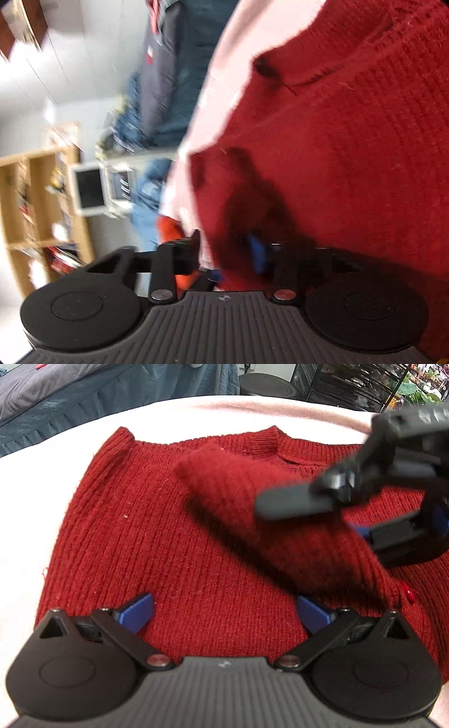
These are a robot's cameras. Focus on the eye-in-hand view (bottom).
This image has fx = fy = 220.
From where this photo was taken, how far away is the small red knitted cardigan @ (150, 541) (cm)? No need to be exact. Roughly 14 cm.
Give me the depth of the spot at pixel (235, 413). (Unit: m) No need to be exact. Roughly 0.26 m.
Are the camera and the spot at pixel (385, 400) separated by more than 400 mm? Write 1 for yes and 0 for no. 1
